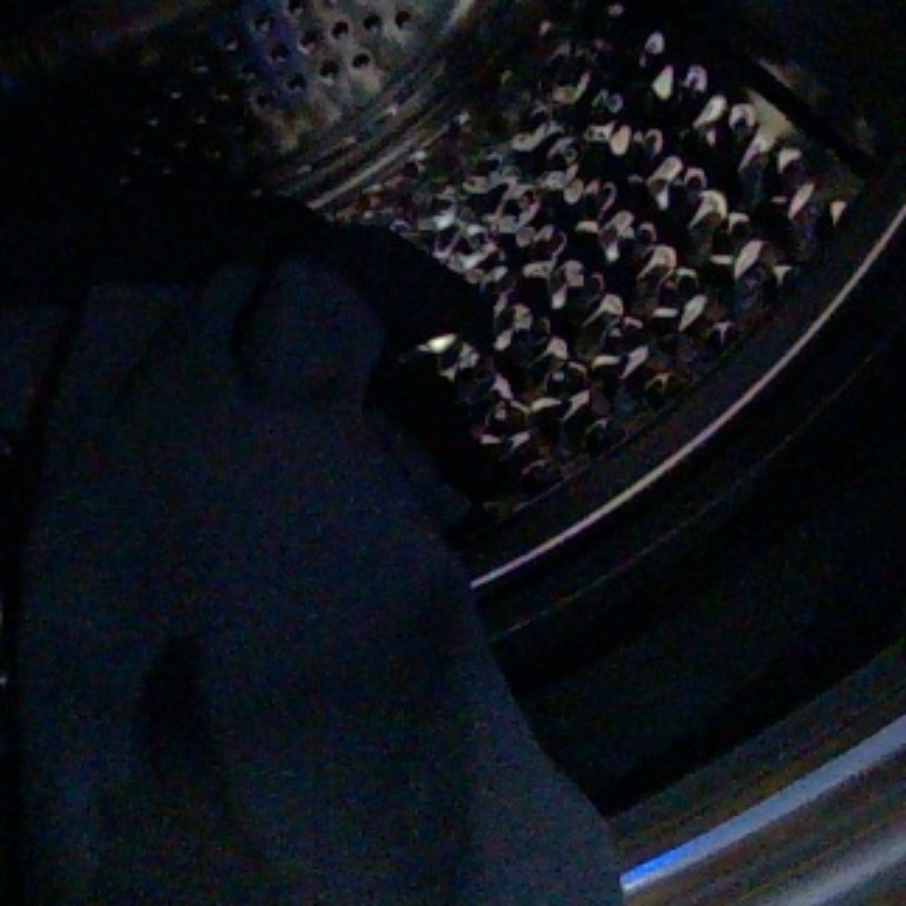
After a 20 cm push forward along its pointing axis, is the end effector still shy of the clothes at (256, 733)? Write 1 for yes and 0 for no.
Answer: 0
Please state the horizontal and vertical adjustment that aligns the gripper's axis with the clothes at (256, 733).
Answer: You'd move 1.1 in to the left and 5.0 in down.
